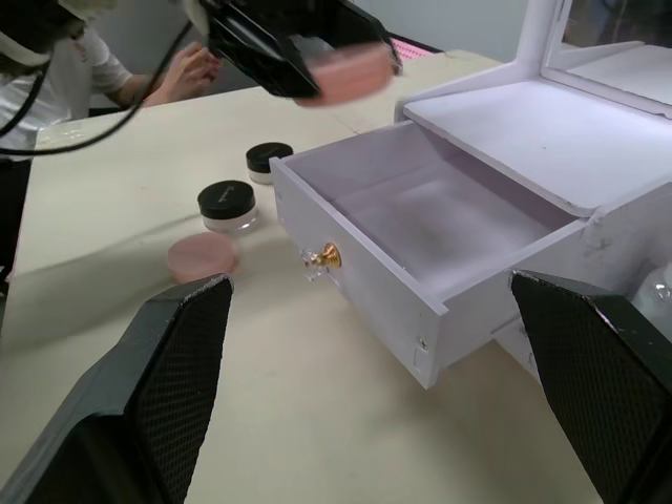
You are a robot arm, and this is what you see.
Input: Depth-wise, the surface at column 69, row 273 or the surface at column 465, row 297: which comes first?
Output: surface at column 465, row 297
Input: Depth check: which is nearer the camera, the surface at column 544, row 117 or the surface at column 353, row 235?
Output: surface at column 353, row 235
Input: Which is more close to camera, the surface at column 552, row 18 or the surface at column 576, row 442?
Output: surface at column 576, row 442
